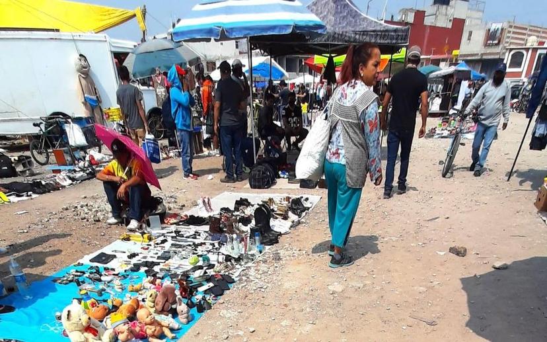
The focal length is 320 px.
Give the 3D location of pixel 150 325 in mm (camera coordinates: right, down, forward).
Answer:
(-977, 1233, 2549)

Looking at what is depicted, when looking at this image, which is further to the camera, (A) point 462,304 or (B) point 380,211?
(B) point 380,211

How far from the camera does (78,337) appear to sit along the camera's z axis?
7.69 feet

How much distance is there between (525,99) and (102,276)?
24.9m

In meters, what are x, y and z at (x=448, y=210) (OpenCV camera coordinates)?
(2.61, 0.58, 4.76)

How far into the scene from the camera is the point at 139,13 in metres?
15.1

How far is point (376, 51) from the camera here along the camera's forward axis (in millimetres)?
2799

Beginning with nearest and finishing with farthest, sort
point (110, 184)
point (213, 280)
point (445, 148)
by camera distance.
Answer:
point (213, 280)
point (110, 184)
point (445, 148)

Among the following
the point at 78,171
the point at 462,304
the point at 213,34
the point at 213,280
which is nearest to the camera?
the point at 462,304

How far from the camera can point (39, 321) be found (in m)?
2.76

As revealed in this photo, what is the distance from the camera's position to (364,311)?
2.74 metres

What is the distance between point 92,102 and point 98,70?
1101 mm

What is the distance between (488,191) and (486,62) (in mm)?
38017

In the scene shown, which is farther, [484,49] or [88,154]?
[484,49]

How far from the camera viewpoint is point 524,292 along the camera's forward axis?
2814 mm

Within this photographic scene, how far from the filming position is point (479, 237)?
388 cm

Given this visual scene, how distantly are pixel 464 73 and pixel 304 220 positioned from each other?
64.4 ft

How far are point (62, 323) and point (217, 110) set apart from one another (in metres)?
4.44

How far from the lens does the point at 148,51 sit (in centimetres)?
1038

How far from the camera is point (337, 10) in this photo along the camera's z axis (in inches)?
289

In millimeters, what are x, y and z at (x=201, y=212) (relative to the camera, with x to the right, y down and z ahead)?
(-1173, 664, 5184)

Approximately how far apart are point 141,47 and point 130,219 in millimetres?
7803

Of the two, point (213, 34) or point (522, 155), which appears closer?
point (213, 34)
